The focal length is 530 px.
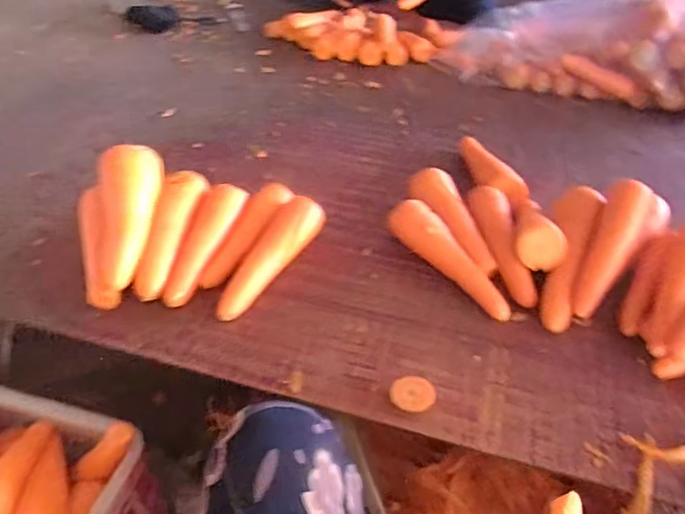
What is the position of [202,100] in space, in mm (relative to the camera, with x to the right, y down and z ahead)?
(-260, -294, 1020)

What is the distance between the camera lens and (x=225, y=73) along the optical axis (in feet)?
3.625

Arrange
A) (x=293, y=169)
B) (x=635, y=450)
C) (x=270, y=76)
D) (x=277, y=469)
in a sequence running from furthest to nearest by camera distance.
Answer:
(x=270, y=76) > (x=293, y=169) > (x=635, y=450) > (x=277, y=469)

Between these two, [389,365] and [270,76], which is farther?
[270,76]

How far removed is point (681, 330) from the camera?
0.544 metres

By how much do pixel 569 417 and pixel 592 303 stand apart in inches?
5.68

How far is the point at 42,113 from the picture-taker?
3.139 feet

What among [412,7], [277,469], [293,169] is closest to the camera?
[277,469]

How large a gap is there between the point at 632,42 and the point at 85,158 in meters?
0.987

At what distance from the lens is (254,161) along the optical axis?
2.917 ft

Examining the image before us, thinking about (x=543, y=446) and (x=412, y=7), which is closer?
(x=543, y=446)

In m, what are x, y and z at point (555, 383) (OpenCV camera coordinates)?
(0.231, 0.137, 0.556)

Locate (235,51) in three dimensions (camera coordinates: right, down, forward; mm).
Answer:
(-234, -457, 1196)

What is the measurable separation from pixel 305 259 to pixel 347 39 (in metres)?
0.651

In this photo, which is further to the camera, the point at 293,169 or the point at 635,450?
the point at 293,169

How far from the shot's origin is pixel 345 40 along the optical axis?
1.144 metres

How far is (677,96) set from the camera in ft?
2.963

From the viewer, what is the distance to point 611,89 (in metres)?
0.985

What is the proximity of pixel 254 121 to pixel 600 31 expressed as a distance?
0.721 m

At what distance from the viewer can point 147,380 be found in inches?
37.65

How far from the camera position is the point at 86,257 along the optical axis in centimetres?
66.3

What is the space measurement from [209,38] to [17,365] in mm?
774

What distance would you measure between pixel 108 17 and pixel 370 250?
0.988 metres
